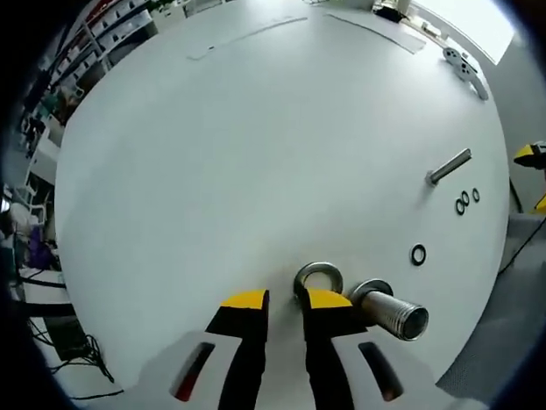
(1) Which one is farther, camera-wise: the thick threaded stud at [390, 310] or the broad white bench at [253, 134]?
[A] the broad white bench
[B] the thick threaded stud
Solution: [A] the broad white bench
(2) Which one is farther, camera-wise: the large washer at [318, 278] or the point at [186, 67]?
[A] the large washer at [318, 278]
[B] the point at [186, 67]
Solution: [B] the point at [186, 67]
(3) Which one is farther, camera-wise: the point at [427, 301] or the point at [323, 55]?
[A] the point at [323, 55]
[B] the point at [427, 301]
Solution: [A] the point at [323, 55]
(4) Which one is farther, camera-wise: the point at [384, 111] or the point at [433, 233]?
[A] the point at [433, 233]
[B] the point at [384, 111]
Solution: [B] the point at [384, 111]
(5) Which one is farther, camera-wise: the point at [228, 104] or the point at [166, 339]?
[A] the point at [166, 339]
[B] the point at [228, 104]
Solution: [B] the point at [228, 104]
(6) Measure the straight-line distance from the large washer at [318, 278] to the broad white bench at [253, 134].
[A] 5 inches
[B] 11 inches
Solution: [A] 5 inches
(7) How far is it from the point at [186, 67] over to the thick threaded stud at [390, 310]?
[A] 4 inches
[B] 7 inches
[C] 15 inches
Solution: [C] 15 inches
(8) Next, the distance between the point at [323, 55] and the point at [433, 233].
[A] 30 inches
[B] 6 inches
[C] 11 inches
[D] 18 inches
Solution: [C] 11 inches
